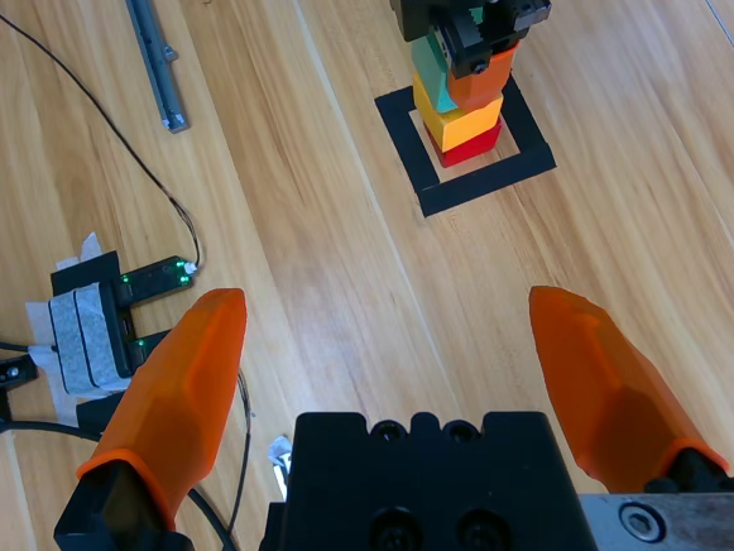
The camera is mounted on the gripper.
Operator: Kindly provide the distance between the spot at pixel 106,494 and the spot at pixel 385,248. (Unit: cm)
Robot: 29.4
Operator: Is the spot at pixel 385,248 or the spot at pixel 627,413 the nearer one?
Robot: spot at pixel 627,413
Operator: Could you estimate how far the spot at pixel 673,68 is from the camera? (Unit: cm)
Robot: 36.0
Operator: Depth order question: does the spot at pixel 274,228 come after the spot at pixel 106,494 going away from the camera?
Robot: Yes
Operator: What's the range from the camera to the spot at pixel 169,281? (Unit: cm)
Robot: 35.8
